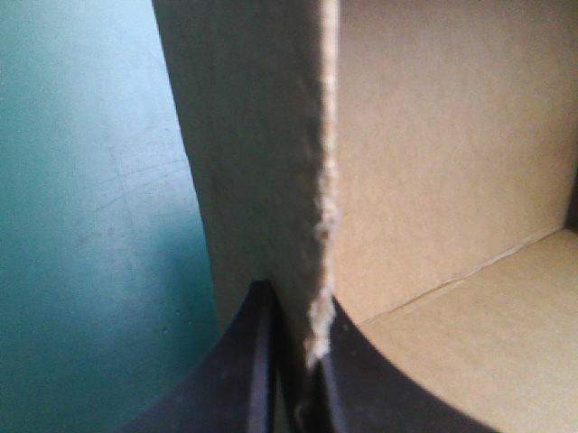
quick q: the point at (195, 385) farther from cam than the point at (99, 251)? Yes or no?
no
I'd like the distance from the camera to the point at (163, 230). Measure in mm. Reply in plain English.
The camera's distance to the point at (163, 230) comes out to 314 millimeters.
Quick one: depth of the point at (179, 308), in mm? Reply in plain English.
The distance between the lens and the point at (179, 308) is 305 millimeters.
